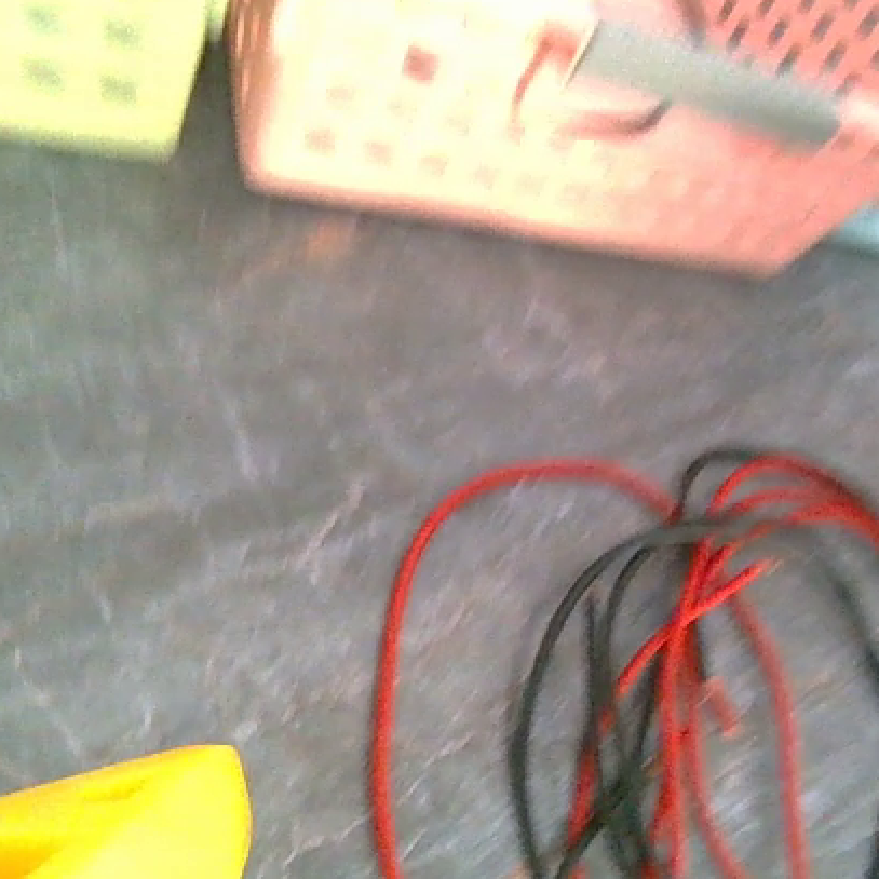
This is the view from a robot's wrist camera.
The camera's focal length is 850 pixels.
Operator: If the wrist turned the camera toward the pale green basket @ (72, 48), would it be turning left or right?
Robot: Left
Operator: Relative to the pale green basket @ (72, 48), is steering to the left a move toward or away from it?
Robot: Toward
